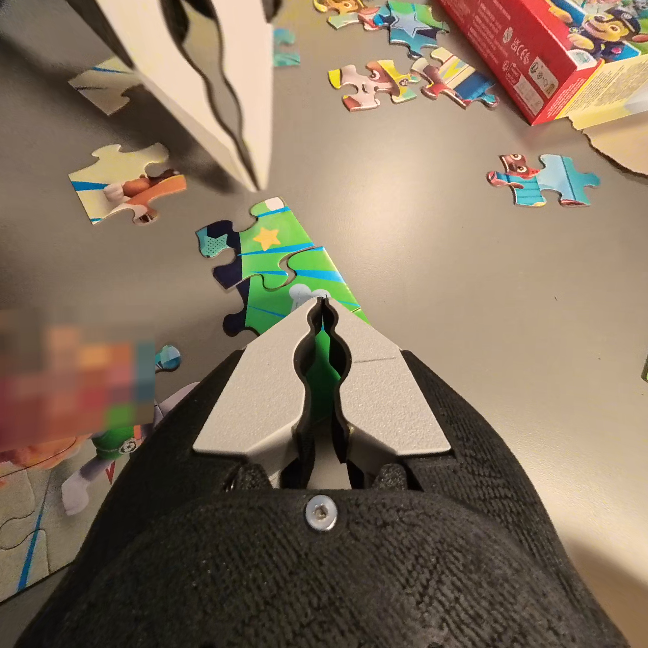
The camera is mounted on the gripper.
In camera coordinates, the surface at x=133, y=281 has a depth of 15.3 cm.
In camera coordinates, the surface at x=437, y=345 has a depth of 15.5 cm.
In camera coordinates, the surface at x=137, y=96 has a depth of 19.5 cm.
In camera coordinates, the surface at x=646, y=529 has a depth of 13.4 cm.
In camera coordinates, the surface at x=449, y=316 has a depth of 16.1 cm.
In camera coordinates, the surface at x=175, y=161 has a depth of 18.0 cm.
